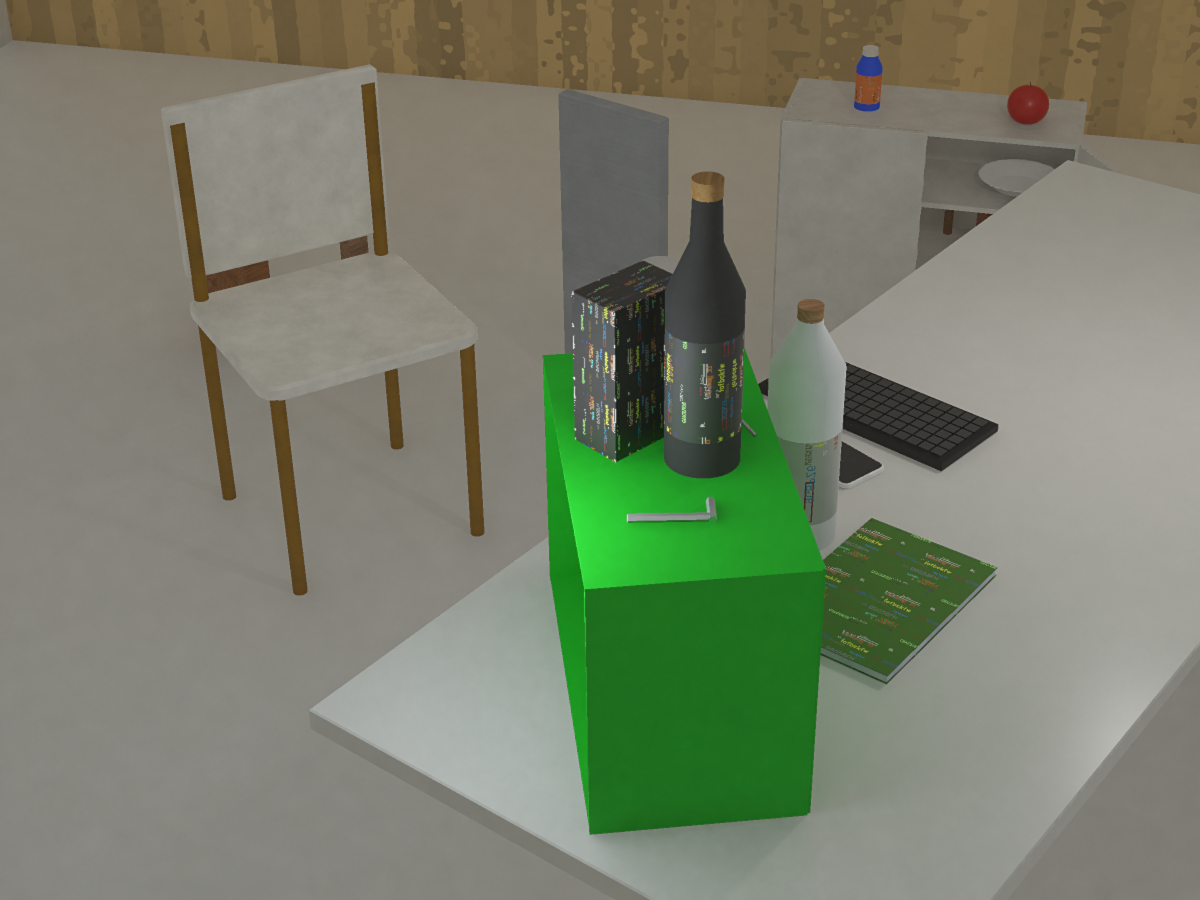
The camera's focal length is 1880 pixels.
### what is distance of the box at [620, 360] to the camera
1.80 meters.

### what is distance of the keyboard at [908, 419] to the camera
2.46 meters.

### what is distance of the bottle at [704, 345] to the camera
1.75 meters.

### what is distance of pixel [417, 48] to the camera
5.82 meters.

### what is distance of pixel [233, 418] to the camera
4.13 meters.

